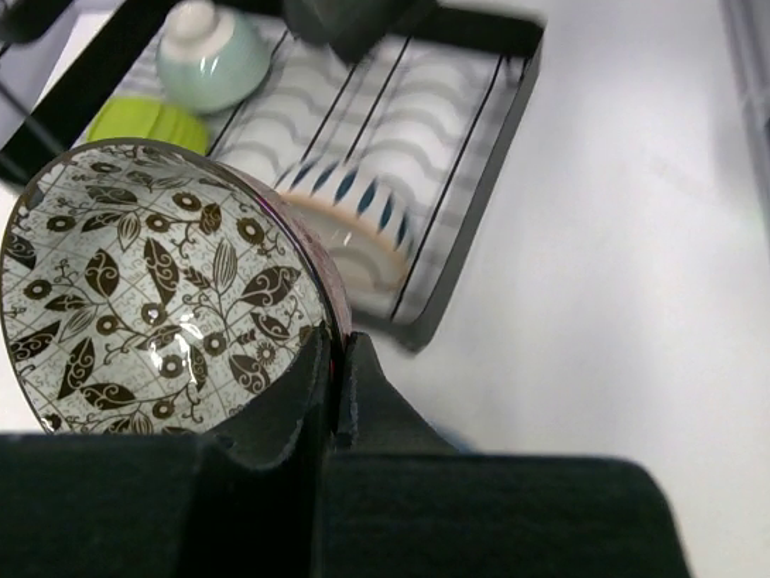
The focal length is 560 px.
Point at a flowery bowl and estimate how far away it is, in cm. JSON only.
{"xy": [166, 287], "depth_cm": 19.6}
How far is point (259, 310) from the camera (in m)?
0.195
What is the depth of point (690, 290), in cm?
39.2
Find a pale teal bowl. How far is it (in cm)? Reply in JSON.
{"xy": [214, 58], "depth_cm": 48.9}
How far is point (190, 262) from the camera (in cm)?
19.3
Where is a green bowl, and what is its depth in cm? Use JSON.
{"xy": [125, 118], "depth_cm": 46.4}
